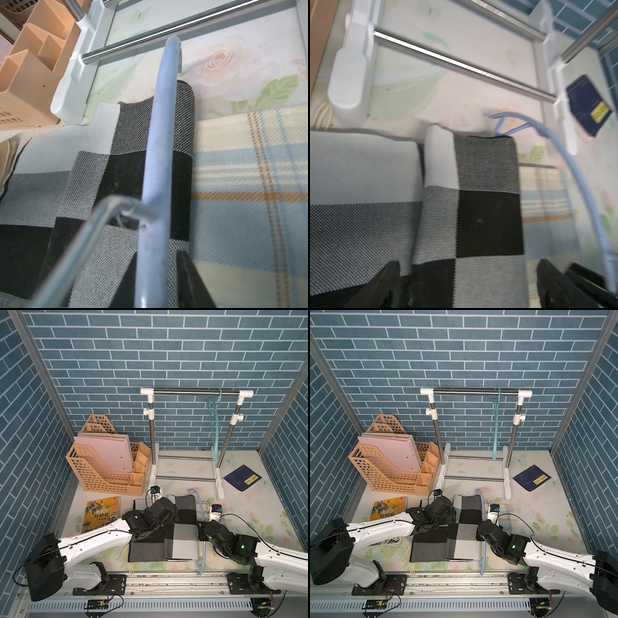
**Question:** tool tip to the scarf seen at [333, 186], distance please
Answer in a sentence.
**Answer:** Measured at the fingertips, my distance to the scarf seen at [333, 186] is 0.165 m.

